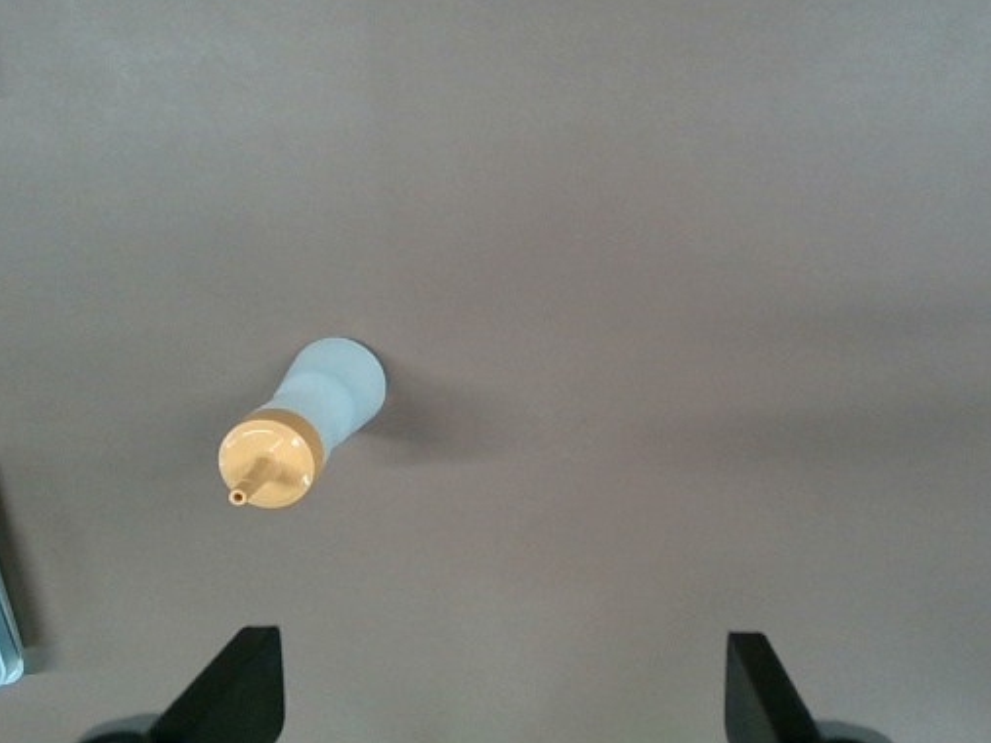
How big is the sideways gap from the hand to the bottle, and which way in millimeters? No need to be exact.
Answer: 141 mm left
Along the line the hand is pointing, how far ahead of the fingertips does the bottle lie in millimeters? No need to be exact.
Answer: ~247 mm
